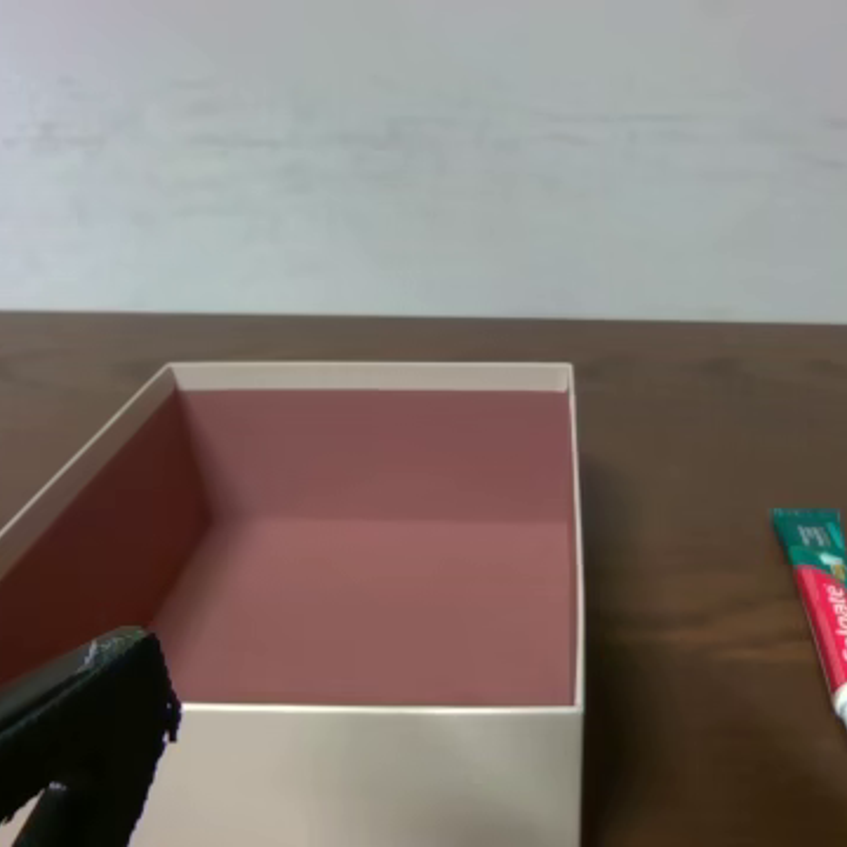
remaining gripper advance to the toothpaste tube at x=808, y=528? Tell me briefly.
24.5 cm from the fingertips.
How far must I push the gripper forward so the fingertips line up with the box at x=307, y=514? Tell me briefly.
26.8 cm ahead.
How much left-right adjustment before the fingers are lined up with the box at x=307, y=514? Tell me briefly.
About 11.4 cm to the left, I think.
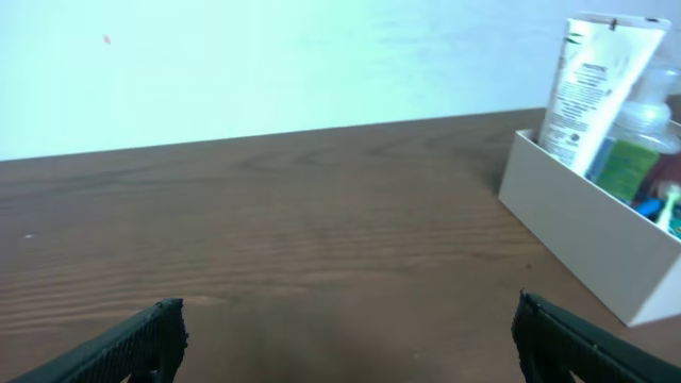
remaining gripper advance to the white tube at x=611, y=43? Tell me briefly.
23.8 cm from the fingertips.
How much left-right adjustment before the fingers are lined up with the white tube at x=611, y=43? Tell me briefly.
About 22.2 cm to the right, I think.
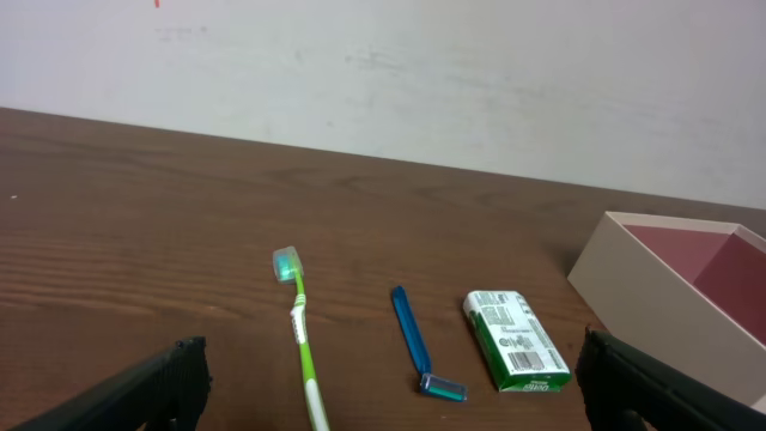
remaining gripper advance to the green toothbrush at x=289, y=268? Tell me briefly.
21.9 cm from the fingertips.
How much left-right adjustment before the fingers are lined up with the green toothbrush at x=289, y=268? Tell me briefly.
About 8.6 cm to the left, I think.
